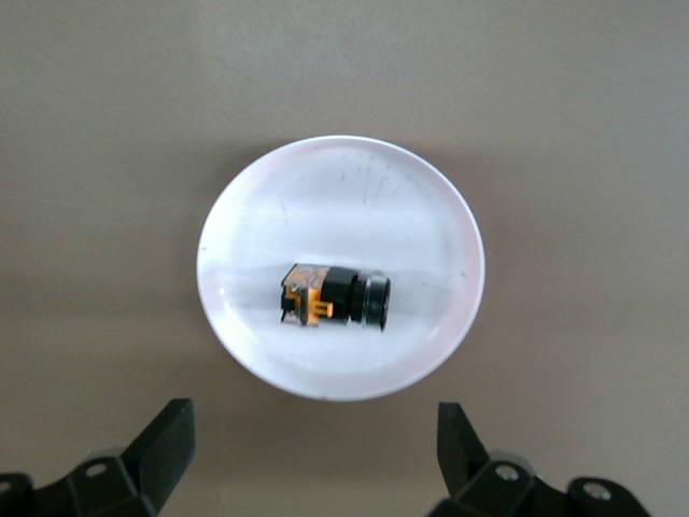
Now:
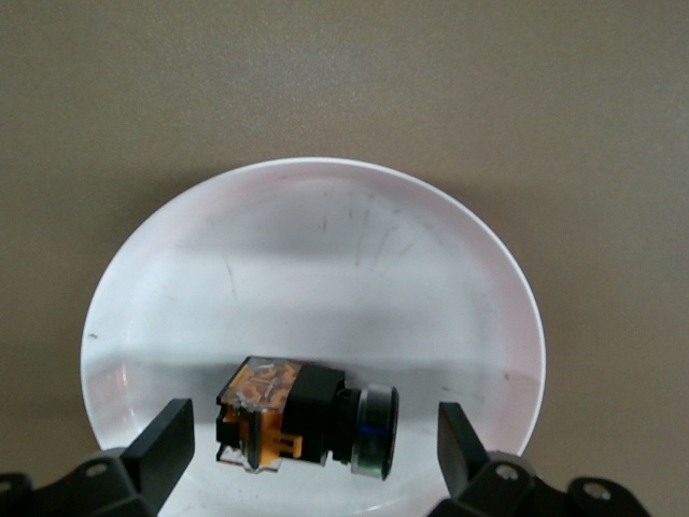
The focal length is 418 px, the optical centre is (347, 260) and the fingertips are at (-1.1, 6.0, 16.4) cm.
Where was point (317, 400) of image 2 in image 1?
[341, 283]
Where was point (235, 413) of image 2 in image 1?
[292, 290]
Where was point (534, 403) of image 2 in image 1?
[477, 291]
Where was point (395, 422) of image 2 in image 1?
[387, 298]
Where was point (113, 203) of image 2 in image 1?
[208, 165]
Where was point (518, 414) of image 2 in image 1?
[469, 297]
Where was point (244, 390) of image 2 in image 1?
[296, 279]
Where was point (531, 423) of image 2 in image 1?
[476, 302]
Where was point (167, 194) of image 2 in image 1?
[243, 161]
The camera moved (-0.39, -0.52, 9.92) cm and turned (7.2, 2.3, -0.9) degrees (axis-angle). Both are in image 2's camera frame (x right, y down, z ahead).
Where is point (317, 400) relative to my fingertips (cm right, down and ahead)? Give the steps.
Match in image 1: (341, 283)
Lens distortion: small
Without the rotation = (341, 283) rotated by (-7.2, -2.3, 0.9) degrees = (323, 336)
Parallax in y = 336 - 400 = -64 px
Pixels from centre = 336 - 260 = 76 px
Depth = (focal length * move down - pixels from centre * move ahead) / parallax = (418 * (-0.52) - 76 * 9.92) / (-64) = (-217.36 - 753.92) / (-64) = -971.28 / (-64) = 15.2 cm
Right of the camera = (x - centre x) * depth / focal length = (317 - 347) * 15.2 / 418 = -1.1 cm
Down from the camera = (y - centre y) * depth / focal length = (400 - 260) * 15.2 / 418 = 5.1 cm
Offset = (right, down, depth) - fingertips = (-1.1, 5.1, 15.2) - (-1.1, 6.0, 16.4) = (0.0, -0.9, -1.2) cm
Is that point where the fingertips would close? yes
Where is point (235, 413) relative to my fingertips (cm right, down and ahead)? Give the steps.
Match in image 1: (292, 290)
Lens distortion: small
Without the rotation = (292, 290) rotated by (-7.2, -2.3, 0.9) degrees = (273, 343)
Parallax in y = 343 - 413 = -70 px
Pixels from centre = 343 - 260 = 83 px
Depth = (focal length * move down - pixels from centre * move ahead) / parallax = (418 * (-0.52) - 83 * 9.92) / (-70) = (-217.36 - 823.36) / (-70) = -1040.72 / (-70) = 14.9 cm
Right of the camera = (x - centre x) * depth / focal length = (235 - 347) * 14.9 / 418 = -4.0 cm
Down from the camera = (y - centre y) * depth / focal length = (413 - 260) * 14.9 / 418 = 5.5 cm
Offset = (right, down, depth) - fingertips = (-4.0, 5.5, 14.9) - (-1.1, 6.0, 16.4) = (-2.9, -0.5, -1.5) cm
Is that point where the fingertips would close? maybe
